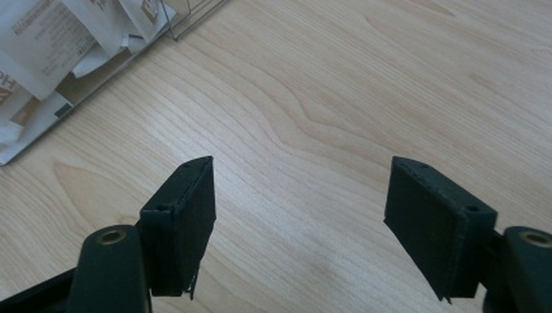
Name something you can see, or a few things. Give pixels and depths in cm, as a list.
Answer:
- sachets [35,41]: 14.9 cm

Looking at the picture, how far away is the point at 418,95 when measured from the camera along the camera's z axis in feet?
0.67

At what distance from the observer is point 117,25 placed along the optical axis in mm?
183

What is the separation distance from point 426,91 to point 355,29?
7.4 cm

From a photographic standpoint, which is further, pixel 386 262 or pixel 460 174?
pixel 460 174

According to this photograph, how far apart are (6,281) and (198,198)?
5.57 inches

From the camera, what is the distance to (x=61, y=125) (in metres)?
0.19

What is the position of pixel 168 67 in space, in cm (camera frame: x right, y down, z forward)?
(-7.7, -6.4, 20.9)

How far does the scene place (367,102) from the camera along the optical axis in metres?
0.20

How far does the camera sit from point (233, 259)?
156mm

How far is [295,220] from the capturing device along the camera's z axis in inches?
6.51

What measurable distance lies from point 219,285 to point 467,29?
0.865ft

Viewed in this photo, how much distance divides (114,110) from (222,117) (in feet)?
0.23

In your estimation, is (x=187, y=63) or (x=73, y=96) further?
(x=187, y=63)

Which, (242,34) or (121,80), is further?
(242,34)

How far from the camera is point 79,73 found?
176 millimetres

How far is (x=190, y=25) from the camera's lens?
0.23 m

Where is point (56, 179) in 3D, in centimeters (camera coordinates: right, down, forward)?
(-12.9, 1.3, 17.1)
